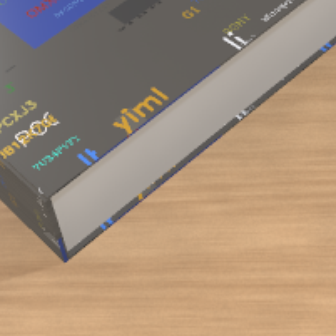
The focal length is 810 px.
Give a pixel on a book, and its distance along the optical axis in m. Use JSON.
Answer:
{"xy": [62, 3], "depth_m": 0.271}

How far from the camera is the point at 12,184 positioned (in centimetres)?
23.9

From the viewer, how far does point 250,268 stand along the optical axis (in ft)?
0.801

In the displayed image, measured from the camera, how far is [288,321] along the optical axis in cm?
23.3

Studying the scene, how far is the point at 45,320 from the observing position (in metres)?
0.238
